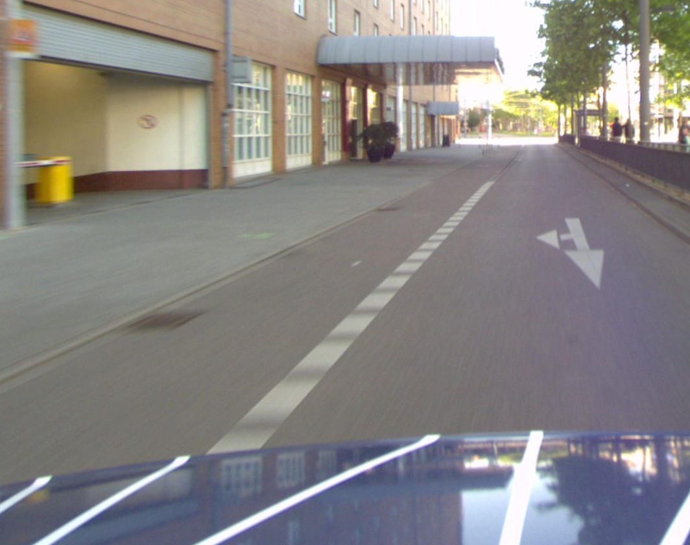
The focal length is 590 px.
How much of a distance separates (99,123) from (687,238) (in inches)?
609

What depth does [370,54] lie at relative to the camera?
2401 cm

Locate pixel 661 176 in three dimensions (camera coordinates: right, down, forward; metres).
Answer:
(6.53, -1.79, 11.14)

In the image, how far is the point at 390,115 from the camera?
37983mm

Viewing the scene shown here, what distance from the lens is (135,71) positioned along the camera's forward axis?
581 inches

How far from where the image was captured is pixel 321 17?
24783 millimetres

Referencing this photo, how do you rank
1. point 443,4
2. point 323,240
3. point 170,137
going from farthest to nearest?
point 443,4, point 170,137, point 323,240

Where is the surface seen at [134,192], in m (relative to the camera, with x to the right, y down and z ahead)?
(-5.27, -2.29, 18.33)

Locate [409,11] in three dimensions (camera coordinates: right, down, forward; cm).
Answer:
(426, -1854, 4104)

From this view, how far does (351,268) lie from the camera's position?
818 centimetres

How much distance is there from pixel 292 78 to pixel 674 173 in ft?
54.2

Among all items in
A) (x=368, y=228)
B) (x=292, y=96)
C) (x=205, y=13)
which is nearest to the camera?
(x=368, y=228)

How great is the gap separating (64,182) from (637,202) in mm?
12238

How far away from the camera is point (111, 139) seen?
17912 millimetres

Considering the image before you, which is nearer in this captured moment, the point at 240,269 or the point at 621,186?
the point at 240,269

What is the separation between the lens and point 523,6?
18725 mm

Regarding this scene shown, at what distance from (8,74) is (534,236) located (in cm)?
890

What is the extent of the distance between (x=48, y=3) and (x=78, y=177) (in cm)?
675

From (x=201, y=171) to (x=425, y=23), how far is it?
35.0m

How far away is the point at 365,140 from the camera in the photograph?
32686mm

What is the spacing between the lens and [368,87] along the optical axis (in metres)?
31.9

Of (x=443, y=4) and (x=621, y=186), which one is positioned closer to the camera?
(x=621, y=186)
